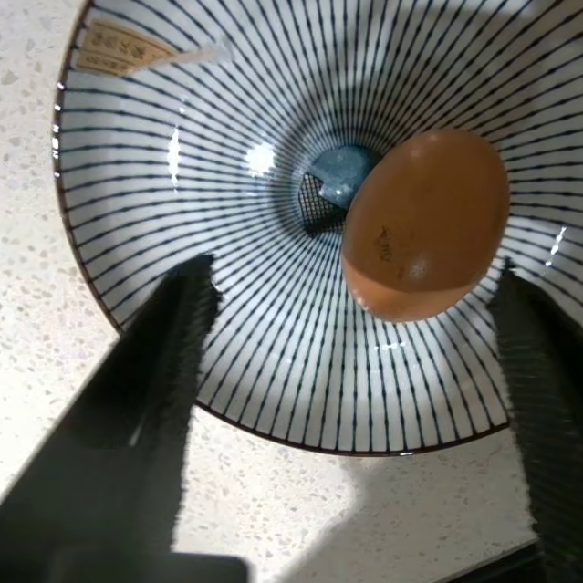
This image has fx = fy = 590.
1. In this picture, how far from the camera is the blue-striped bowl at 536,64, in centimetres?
16.9
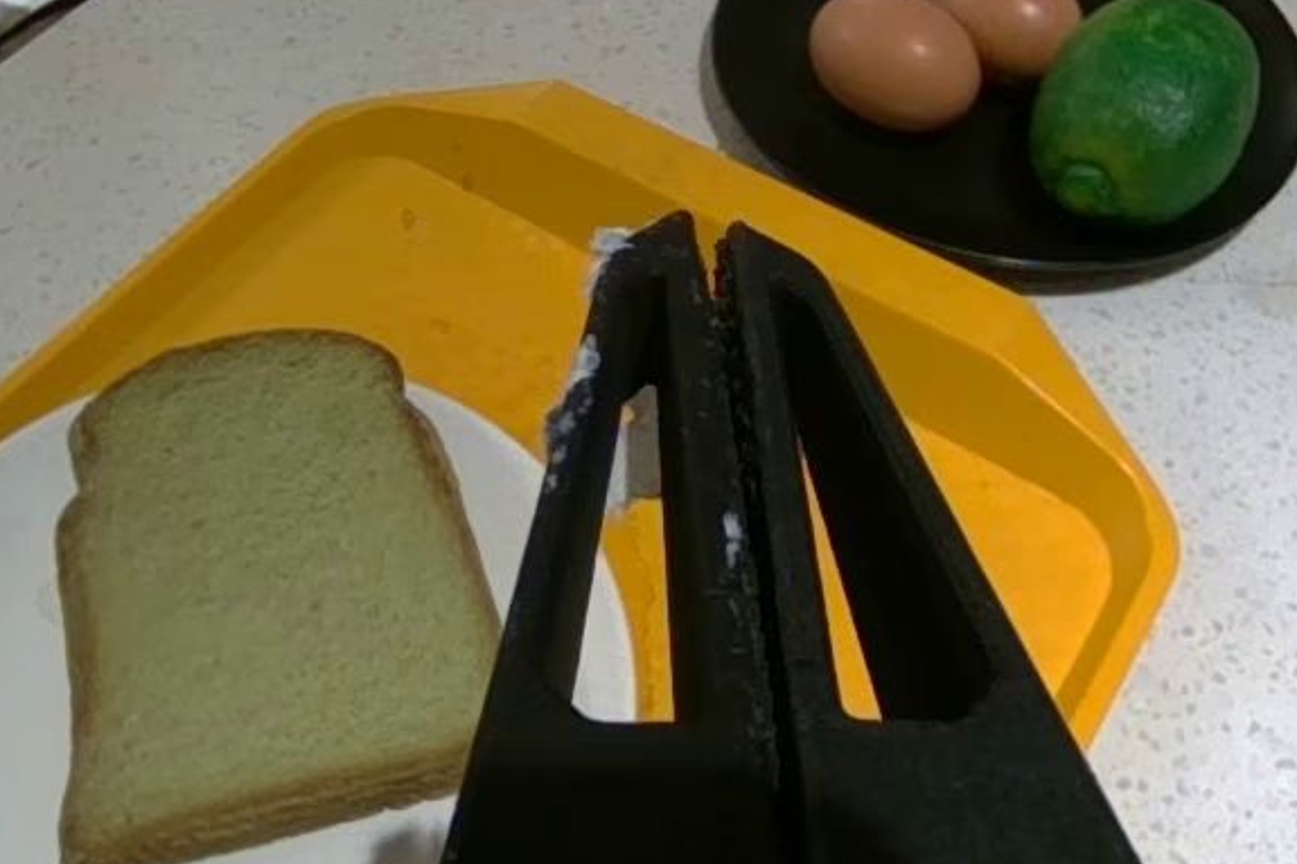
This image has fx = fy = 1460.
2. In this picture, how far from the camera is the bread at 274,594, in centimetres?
35.6
